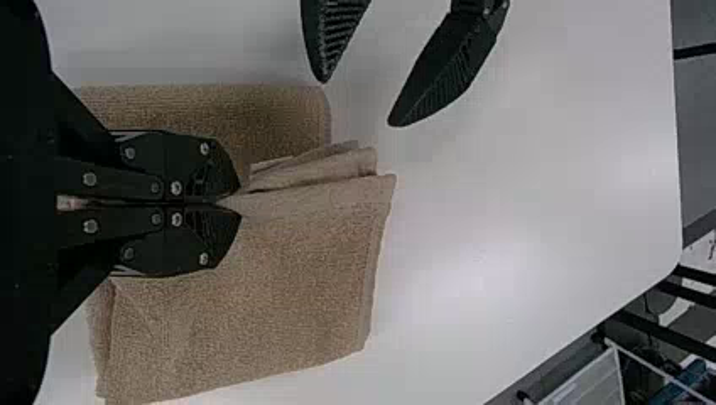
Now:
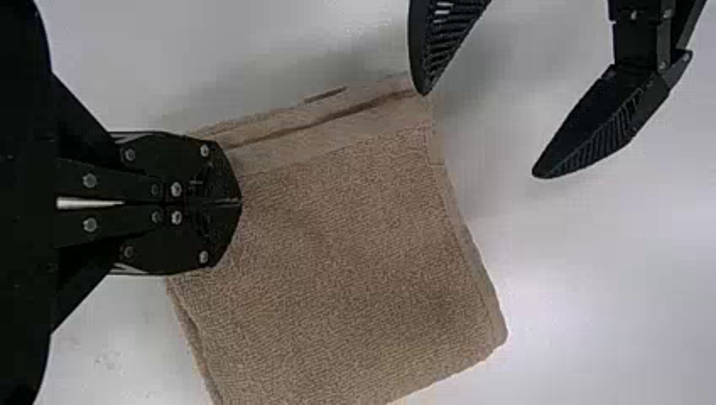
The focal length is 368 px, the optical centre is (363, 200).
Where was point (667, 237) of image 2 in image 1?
[530, 185]
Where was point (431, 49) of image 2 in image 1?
moved
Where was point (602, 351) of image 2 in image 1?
[479, 294]
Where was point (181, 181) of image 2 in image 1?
on the gripper
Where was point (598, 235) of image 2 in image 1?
[461, 190]
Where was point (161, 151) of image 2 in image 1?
on the gripper
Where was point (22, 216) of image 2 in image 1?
on the gripper
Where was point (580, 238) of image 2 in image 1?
[442, 194]
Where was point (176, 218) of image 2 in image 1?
on the gripper
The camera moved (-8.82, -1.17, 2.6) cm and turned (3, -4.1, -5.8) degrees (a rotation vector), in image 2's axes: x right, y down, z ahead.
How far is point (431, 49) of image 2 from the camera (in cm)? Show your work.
Match in image 1: it moved, so can't triangulate
Depth ≈ 16.6 cm
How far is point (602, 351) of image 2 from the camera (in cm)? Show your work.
Match in image 1: (479, 294)
Lens distortion: small
With the camera's turn undone = (479, 294) rotated by (-3, 4.1, 5.8) degrees = (499, 331)
Shift in x = 499 - 602 = -103 px
Pixels from centre = 499 - 363 = 136 px
Depth = (focal length * move right - pixels from centre * move ahead) / shift = (368 * (-8.82) - 136 * 2.6) / (-103) = (-3245.76 - 353.6) / (-103) = -3599.36 / (-103) = 34.9 cm
